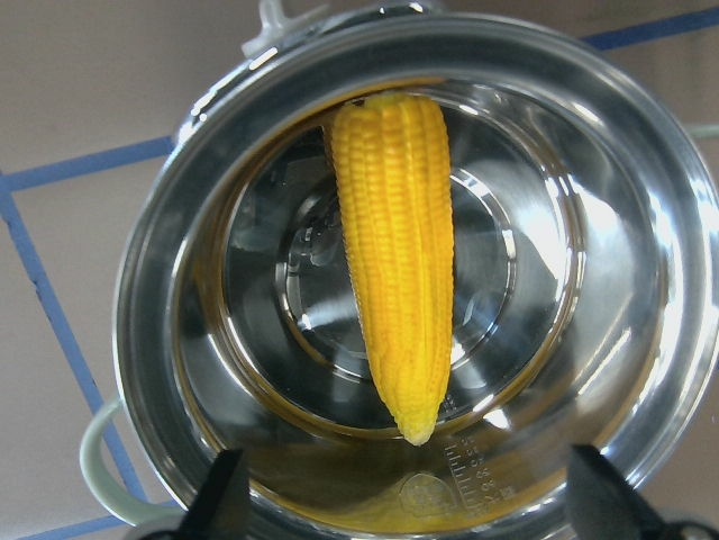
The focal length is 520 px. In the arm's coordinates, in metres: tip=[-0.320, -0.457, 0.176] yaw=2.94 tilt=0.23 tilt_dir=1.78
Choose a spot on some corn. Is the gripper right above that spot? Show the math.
Corn: at (388, 141)
Spot straight below the gripper: (369, 331)
Gap right in the picture ≈ 0.007 m
Gap up in the picture ≈ 0.089 m
Picture right, in the arm's axes = (cos(yaw), sin(yaw)) = (cos(2.94), sin(2.94)) = (-0.980, 0.200)
Picture up, in the arm's axes = (-sin(yaw), cos(yaw)) = (-0.200, -0.980)
Move = gap right × picture right + gap up × picture up = 0.007 × (-0.980, 0.200) + 0.089 × (-0.200, -0.980) = (-0.025, -0.086) m
Target = tip + move = (-0.320, -0.457) + (-0.025, -0.086) = (-0.345, -0.543) m
Distance to move = √((-0.025)² + (-0.086)²) = 0.090 m
Lined up (within 0.02 m)? 0.090 ≥ 0.02, so no
